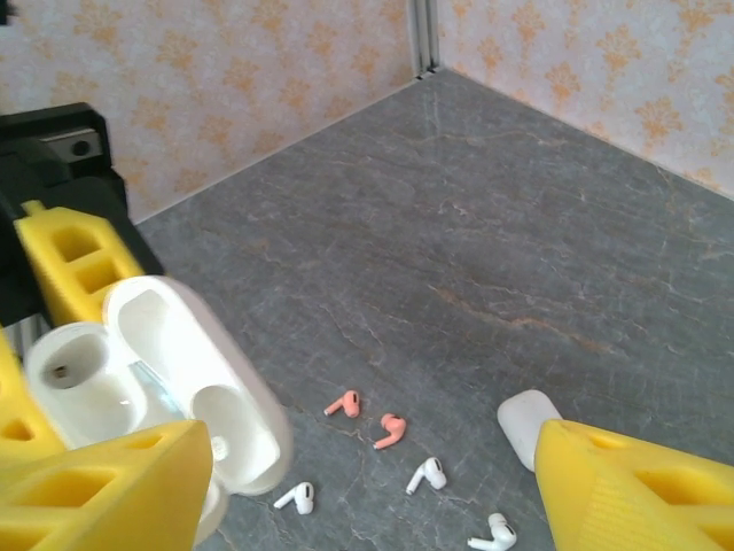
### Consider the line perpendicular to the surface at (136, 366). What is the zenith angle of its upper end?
about 44 degrees

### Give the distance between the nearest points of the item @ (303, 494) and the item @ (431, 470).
about 7.3 cm

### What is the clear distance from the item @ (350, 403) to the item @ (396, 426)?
about 2.2 cm

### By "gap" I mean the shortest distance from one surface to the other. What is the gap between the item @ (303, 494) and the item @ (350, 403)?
about 6.0 cm

